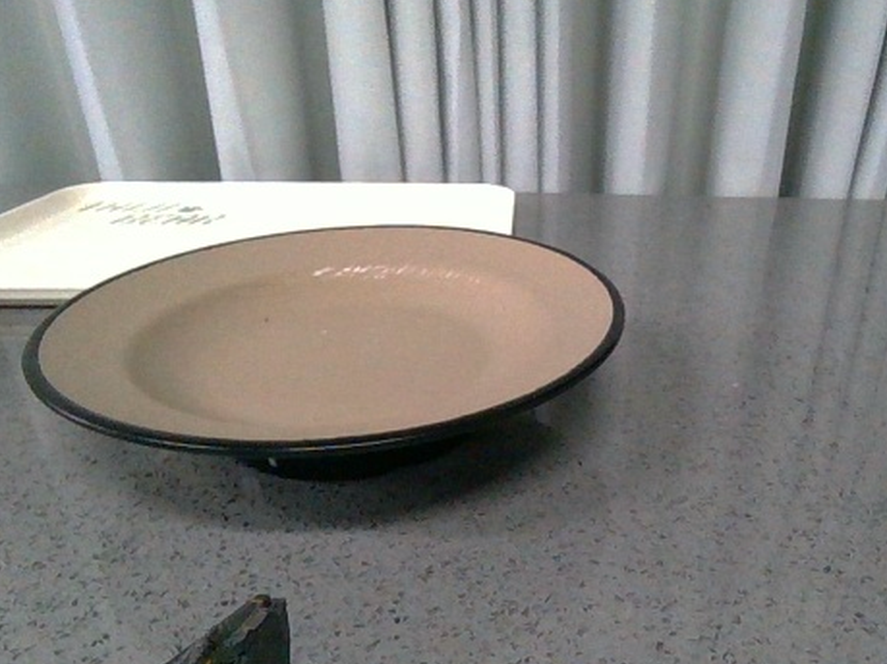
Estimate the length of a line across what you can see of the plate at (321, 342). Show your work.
Actual span ~ 21.1 cm
Opposite edges: (30, 384), (621, 304)
Span in pixels = sqrt((621 - 30)**2 + (384 - 304)**2) = 596 px
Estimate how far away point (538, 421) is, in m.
0.326
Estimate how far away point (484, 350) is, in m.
0.339
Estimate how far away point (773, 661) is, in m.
0.209
